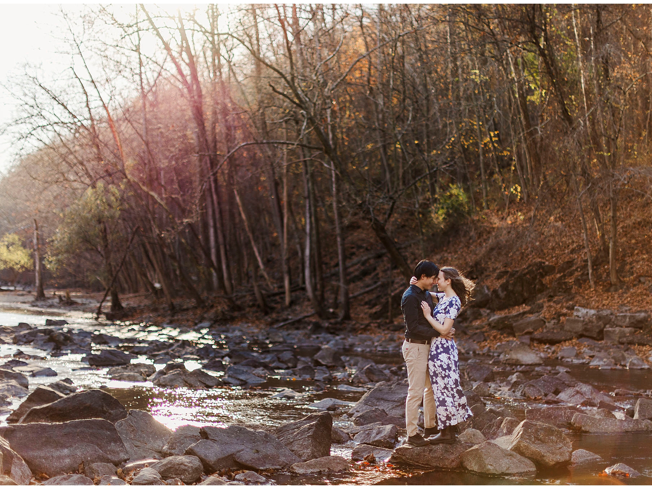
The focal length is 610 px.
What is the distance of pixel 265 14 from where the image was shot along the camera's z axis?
776 inches

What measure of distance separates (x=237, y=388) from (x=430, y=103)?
14.0 m

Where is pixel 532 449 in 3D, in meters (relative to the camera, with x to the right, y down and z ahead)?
(2.02, 2.00, 5.87)

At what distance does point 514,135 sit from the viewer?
64.2 feet

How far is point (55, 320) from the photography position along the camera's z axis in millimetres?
23602

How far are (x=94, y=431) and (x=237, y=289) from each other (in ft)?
77.7

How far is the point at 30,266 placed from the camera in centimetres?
4599

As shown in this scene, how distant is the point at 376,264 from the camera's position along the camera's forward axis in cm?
2555

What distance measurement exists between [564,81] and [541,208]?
3.46m

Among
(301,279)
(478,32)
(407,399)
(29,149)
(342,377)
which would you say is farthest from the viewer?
(301,279)

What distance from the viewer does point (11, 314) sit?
26476mm

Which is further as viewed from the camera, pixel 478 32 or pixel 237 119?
pixel 237 119

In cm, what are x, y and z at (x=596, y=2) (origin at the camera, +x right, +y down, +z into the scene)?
(582, -523, 1295)

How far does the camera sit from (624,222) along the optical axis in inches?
663

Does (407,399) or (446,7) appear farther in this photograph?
(446,7)

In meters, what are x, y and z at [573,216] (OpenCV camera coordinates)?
(6.90, -0.78, 16.79)

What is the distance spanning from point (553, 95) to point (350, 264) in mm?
13040

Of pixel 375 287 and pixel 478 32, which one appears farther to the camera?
pixel 375 287

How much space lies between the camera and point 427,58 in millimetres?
18711

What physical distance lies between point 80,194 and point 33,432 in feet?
75.8

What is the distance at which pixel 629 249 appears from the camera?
53.4 feet

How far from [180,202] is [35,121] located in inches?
291

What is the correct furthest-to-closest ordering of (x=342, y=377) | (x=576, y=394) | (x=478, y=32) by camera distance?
(x=478, y=32) > (x=342, y=377) > (x=576, y=394)
